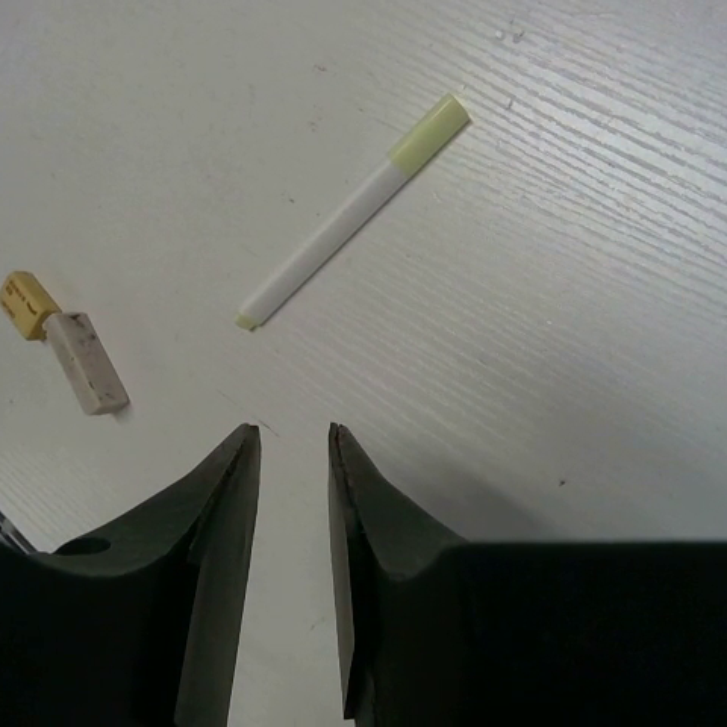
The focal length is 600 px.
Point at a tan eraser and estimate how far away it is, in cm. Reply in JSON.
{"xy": [28, 300], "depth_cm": 31.0}
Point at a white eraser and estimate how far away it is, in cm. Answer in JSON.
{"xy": [87, 362], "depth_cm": 29.1}
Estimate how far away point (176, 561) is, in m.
0.071
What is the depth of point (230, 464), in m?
0.114
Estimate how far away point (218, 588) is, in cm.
9.7
